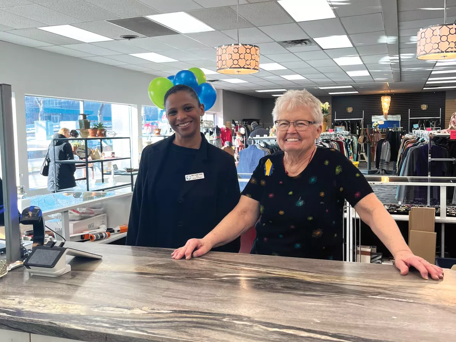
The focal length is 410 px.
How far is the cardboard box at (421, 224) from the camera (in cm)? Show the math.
Opposite edges: (409, 211), (409, 242)
Actual span ≈ 17.0 cm
Span in the image = 242 - 211 = 31 px
Depth = focal length · actual span / span in the image = 410 · 17.0 / 31 = 224.8 cm
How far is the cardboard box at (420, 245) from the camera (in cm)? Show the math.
Opposite edges: (432, 232), (432, 264)
Actual span ≈ 16.4 cm
Span in the image = 264 - 232 = 32 px
Depth = focal length · actual span / span in the image = 410 · 16.4 / 32 = 210.1 cm
